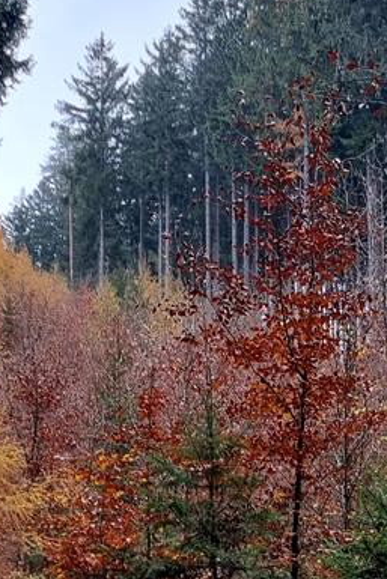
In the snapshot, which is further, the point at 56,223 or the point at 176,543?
the point at 56,223

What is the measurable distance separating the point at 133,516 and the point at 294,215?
3.89 m

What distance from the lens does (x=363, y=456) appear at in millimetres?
10656

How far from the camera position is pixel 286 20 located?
27814mm

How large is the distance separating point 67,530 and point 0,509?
16.6ft

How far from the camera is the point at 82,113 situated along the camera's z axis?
44.9m

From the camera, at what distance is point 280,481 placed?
9871 millimetres

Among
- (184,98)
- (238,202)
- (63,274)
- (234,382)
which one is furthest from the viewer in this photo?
(63,274)

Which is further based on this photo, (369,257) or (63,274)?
(63,274)

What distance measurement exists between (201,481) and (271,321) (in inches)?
76.9

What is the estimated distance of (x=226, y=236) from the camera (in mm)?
41826

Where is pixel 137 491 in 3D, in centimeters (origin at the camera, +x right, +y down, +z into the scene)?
(-65, 235, 927)

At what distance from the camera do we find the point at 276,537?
889cm

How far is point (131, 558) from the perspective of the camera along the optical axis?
9.01 meters

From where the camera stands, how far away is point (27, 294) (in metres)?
32.8

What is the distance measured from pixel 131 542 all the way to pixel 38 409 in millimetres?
9506

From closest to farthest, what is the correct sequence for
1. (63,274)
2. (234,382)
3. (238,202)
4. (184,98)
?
(238,202) < (234,382) < (184,98) < (63,274)

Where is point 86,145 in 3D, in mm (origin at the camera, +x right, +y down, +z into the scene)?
(-5659, -7621, 44393)

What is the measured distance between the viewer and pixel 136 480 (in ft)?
30.5

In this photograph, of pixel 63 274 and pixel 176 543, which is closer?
pixel 176 543

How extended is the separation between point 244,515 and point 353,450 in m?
2.00

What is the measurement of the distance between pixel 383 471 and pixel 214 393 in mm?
2278

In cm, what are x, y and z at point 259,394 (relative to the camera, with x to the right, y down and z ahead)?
(74, 118, 890)
